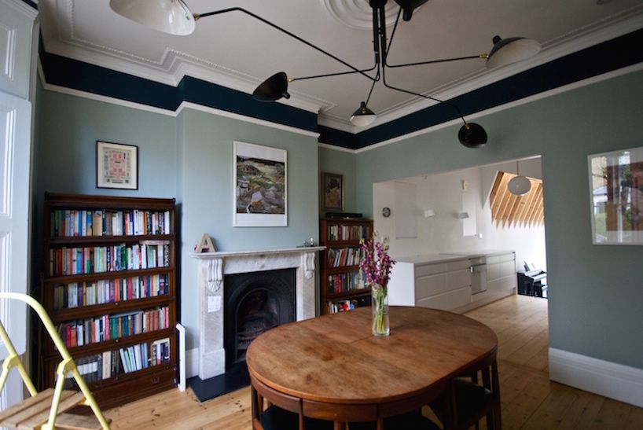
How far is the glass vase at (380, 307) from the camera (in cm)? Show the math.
Opposite edges: (380, 285), (381, 336)
Actual size ≈ 28.7 cm
Apparent size = sqrt((381 - 380)^2 + (336 - 285)^2) = 51 px
Focal length ≈ 290 px
Distance from the camera = focal length * actual size / apparent size = 290 * 28.7 / 51 = 163.2 cm
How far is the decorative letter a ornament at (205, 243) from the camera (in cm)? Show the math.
Opposite edges: (194, 249), (215, 249)
Actual size ≈ 20.3 cm
Apparent size = 215 - 194 = 21 px
Distance from the camera = focal length * actual size / apparent size = 290 * 20.3 / 21 = 280.3 cm
